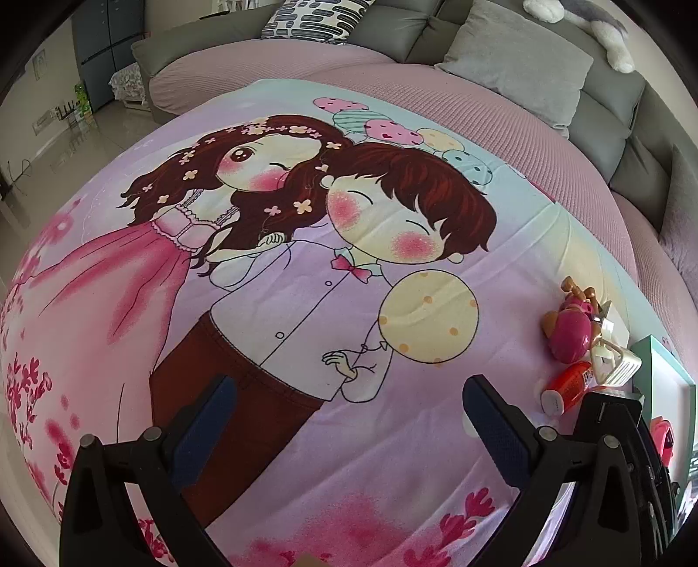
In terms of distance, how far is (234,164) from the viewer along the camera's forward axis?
0.622 ft

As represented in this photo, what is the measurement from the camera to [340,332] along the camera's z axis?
0.14 meters

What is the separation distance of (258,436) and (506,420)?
108 millimetres

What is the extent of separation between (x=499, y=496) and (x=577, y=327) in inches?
4.57

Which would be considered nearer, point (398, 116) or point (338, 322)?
point (338, 322)

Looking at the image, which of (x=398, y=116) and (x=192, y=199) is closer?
(x=192, y=199)

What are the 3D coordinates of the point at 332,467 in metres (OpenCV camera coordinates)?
(-0.007, 0.080, 0.110)

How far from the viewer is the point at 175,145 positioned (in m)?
0.20

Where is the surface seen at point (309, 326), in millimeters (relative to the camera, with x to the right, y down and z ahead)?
(-21, 14, 143)

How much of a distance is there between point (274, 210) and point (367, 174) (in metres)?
0.08

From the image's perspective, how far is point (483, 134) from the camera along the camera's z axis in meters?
0.31

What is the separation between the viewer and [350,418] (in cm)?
12.3

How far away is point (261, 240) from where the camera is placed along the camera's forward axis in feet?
0.54

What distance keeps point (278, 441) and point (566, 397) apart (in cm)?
17.4

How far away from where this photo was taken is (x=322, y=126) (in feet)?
0.73

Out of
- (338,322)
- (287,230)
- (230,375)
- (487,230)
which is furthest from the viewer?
(487,230)

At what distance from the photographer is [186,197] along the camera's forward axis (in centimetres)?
17.3

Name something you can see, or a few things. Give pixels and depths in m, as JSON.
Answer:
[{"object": "orange tube", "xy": [567, 386], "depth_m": 0.125}, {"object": "cartoon bedsheet", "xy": [306, 262], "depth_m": 0.161}, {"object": "pink ball toy", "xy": [572, 336], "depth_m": 0.128}]
